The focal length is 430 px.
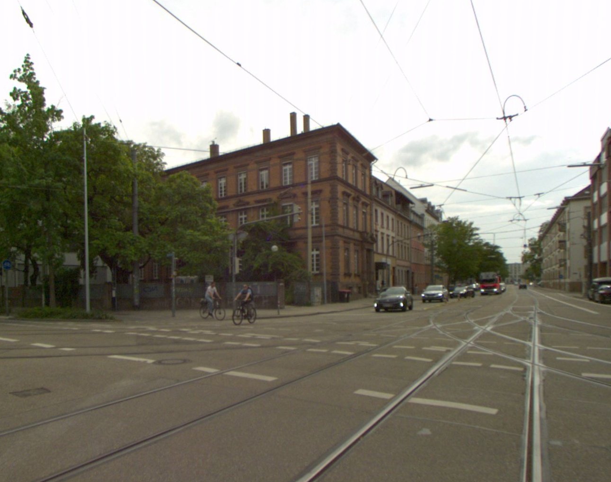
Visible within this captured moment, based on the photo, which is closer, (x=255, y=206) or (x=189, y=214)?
(x=189, y=214)

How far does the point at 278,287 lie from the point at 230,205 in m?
19.6

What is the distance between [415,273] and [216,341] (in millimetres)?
62682

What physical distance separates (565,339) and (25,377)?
1307 centimetres

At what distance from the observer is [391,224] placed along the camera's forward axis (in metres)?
57.6

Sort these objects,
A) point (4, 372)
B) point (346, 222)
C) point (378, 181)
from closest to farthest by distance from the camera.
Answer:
point (4, 372), point (346, 222), point (378, 181)

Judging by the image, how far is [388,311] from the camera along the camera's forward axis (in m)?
24.3

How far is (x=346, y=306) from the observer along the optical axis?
30726 mm

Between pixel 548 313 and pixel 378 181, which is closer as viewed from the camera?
pixel 548 313

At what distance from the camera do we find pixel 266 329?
1471 centimetres

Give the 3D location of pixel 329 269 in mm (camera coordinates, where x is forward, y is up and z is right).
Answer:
(39251, -2576, 1779)

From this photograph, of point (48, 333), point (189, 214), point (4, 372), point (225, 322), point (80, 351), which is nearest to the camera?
point (4, 372)

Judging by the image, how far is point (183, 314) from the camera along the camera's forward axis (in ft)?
78.1

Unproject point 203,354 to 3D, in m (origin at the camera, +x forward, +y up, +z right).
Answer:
(10.18, -2.80, -2.57)

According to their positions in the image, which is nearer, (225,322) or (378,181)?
(225,322)

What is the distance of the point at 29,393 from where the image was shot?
602 centimetres

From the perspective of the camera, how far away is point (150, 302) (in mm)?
26441

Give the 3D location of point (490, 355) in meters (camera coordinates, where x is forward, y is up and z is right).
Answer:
(9.81, -2.48, 3.85)

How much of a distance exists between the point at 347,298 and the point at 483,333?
80.1ft

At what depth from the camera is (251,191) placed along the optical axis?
151 ft

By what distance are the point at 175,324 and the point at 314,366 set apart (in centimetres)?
1246

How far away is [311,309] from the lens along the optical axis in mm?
26305

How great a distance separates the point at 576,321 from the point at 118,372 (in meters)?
17.2
